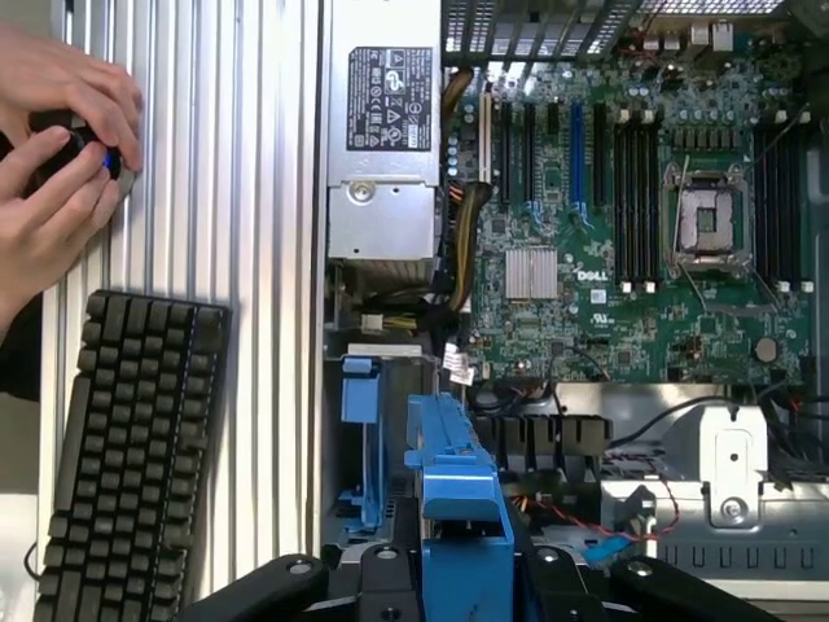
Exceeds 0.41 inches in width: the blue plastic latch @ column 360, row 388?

yes

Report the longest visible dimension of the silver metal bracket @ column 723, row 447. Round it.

3 inches

